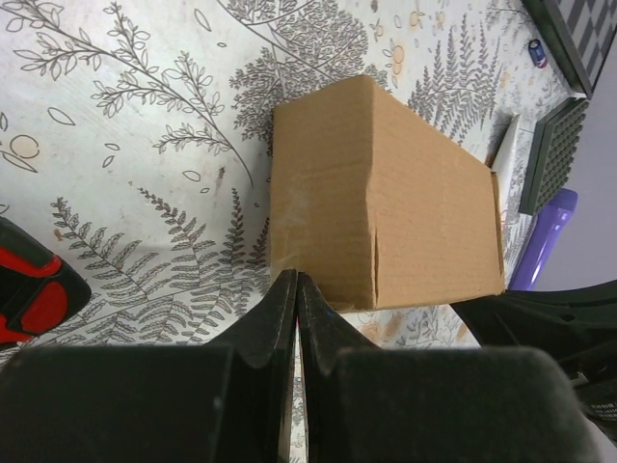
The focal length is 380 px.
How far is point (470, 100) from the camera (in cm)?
31.9
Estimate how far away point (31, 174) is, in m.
0.119
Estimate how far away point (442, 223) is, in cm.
19.4
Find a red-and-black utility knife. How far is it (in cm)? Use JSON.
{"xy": [43, 291], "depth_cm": 11.7}
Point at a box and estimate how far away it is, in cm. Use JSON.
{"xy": [384, 212], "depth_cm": 14.8}
